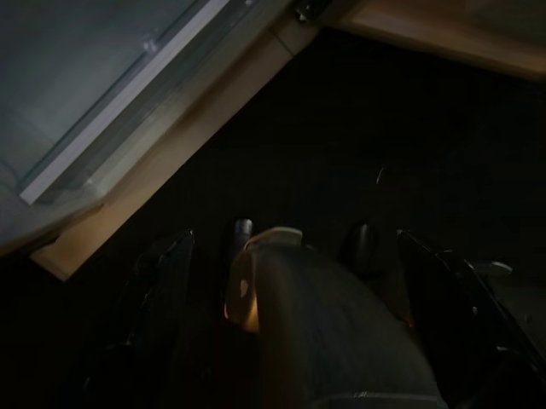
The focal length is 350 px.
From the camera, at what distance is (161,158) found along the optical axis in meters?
0.607

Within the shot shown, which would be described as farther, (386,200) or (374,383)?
(386,200)

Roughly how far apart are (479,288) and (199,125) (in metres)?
0.589

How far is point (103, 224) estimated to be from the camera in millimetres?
605

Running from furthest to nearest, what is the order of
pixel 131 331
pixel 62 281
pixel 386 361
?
pixel 62 281 → pixel 386 361 → pixel 131 331

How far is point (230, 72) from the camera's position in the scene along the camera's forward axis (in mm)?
607

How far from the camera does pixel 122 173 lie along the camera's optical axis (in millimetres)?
579

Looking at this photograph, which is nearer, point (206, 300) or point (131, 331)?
point (131, 331)

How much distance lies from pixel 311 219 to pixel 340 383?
21.78 inches

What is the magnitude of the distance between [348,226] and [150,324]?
63.9cm

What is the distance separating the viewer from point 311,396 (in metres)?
0.120

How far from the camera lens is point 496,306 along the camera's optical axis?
0.072 metres

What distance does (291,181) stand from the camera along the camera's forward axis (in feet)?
2.176

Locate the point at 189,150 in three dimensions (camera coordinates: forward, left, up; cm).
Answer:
(61.7, 15.3, 9.4)

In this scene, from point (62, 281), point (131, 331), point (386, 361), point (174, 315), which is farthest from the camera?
point (62, 281)

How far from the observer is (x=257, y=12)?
480 millimetres

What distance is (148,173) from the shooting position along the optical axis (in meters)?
0.606

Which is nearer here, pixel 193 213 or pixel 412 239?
pixel 412 239

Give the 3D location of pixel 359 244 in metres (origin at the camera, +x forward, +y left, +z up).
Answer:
(0.629, -0.151, -0.074)

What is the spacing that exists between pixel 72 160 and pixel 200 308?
0.385 m

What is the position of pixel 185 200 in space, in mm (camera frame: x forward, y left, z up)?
(620, 162, 5)

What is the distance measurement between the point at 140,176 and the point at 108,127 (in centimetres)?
31.2

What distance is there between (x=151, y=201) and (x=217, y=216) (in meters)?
0.117
